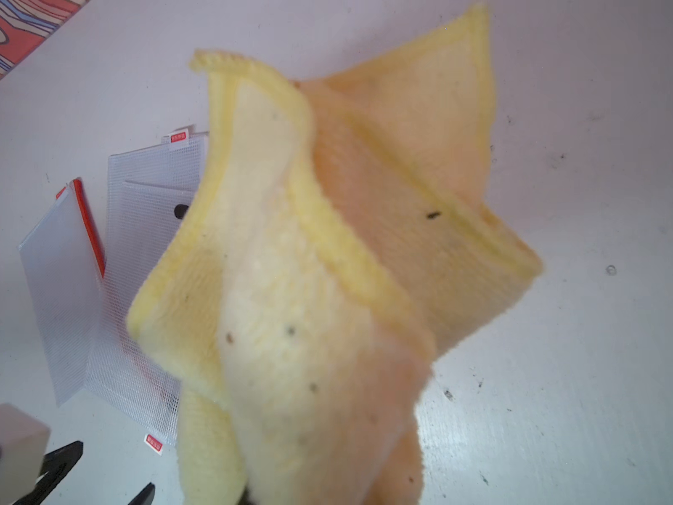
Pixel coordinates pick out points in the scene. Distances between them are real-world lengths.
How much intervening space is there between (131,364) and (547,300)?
40.8cm

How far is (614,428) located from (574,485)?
42 mm

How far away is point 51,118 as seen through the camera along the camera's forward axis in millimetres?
387

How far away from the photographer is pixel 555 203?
0.21 m

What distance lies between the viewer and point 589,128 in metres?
0.21

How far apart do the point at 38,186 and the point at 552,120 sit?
63.4 centimetres

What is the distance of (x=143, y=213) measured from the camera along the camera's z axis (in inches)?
12.50

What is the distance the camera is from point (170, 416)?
0.29 m

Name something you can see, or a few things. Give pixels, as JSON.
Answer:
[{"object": "yellow cloth", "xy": [303, 284]}]

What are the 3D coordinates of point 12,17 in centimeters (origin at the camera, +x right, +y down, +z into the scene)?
(-50.6, -34.3, 38.4)

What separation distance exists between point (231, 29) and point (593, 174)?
0.35 m

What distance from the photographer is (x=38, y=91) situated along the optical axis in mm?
403

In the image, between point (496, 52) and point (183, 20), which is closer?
point (496, 52)

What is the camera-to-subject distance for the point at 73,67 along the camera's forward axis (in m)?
0.38

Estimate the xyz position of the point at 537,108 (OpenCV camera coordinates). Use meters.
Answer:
(0.140, -0.095, 0.218)

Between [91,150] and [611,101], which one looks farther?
[91,150]

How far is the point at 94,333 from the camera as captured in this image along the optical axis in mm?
330
